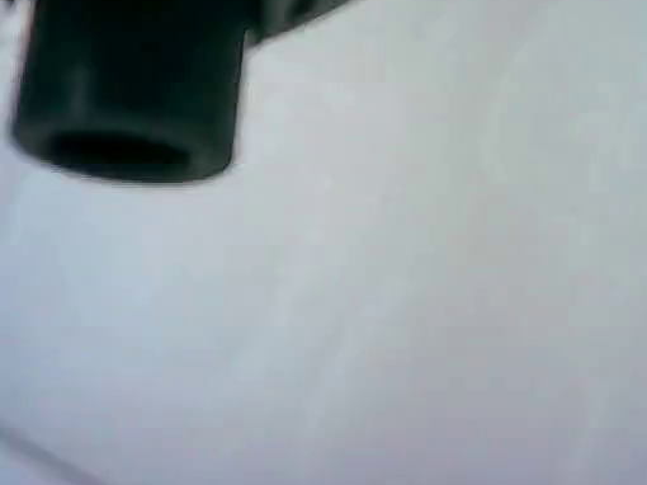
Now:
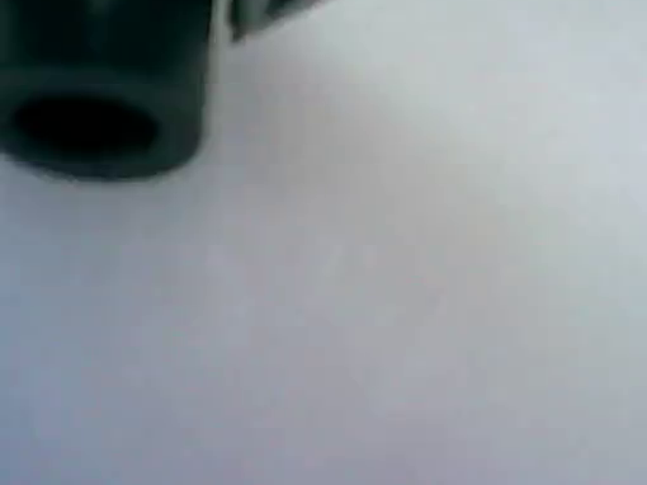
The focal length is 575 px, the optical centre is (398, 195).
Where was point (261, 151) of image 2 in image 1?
[220, 186]
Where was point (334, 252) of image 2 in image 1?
[269, 238]
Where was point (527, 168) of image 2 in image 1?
[363, 165]
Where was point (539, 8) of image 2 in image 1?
[345, 83]
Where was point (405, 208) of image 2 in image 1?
[304, 203]
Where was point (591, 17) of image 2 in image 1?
[372, 82]
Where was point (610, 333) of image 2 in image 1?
[441, 256]
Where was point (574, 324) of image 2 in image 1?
[418, 255]
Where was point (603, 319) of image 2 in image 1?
[433, 248]
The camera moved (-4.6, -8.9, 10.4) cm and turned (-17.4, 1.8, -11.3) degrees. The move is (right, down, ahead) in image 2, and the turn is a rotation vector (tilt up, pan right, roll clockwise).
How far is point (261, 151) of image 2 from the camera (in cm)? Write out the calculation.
Match in image 1: (220, 186)
Lens distortion: small
Without the rotation = (220, 186) rotated by (17.4, -1.8, 11.3) degrees = (212, -35)
Parallax in y = -35 - 151 = -186 px
Pixels from centre = -35 - 195 = -230 px
Depth = (focal length × move down - pixels from centre × move ahead) / parallax = (575 × (-8.9) - (-230) × 10.4) / (-186) = (-5117.5 - (-2392)) / (-186) = -2725.5 / (-186) = 14.7 cm
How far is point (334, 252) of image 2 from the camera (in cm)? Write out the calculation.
Match in image 1: (269, 238)
Lens distortion: small
Without the rotation = (269, 238) rotated by (17.4, -1.8, 11.3) degrees = (257, 32)
Parallax in y = 32 - 252 = -220 px
Pixels from centre = 32 - 195 = -163 px
Depth = (focal length × move down - pixels from centre × move ahead) / parallax = (575 × (-8.9) - (-163) × 10.4) / (-220) = (-5117.5 - (-1695.2)) / (-220) = -3422.3 / (-220) = 15.6 cm
